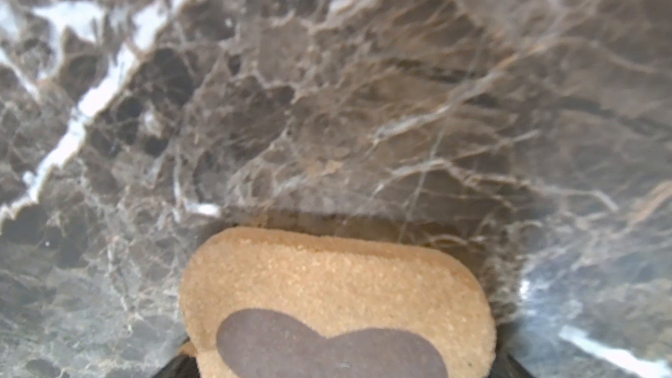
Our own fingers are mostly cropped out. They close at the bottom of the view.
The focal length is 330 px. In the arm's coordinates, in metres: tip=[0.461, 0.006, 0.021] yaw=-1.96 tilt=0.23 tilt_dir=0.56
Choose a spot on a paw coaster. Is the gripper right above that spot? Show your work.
Paw coaster: pixel (343, 334)
Where the gripper would land: (337, 371)
Offset right in the image ~ 0.001 m
Offset up in the image ~ 0.012 m
Image right, in the arm's axes = (cos(yaw), sin(yaw)) = (cos(-1.96), sin(-1.96)) = (-0.379, -0.925)
Image up, in the arm's axes = (-sin(yaw), cos(yaw)) = (0.925, -0.379)
Move = offset right * image right + offset up * image up = 0.001 * (-0.379, -0.925) + 0.012 * (0.925, -0.379) = (0.011, -0.005) m
Goal = tip + move = (0.461, 0.006) + (0.011, -0.005) = (0.472, 0.001) m
Length of the move = sqrt(0.011**2 + (-0.005)**2) = 0.012 m
Lined up (within 0.02 m)? 0.012 < 0.02, so yes
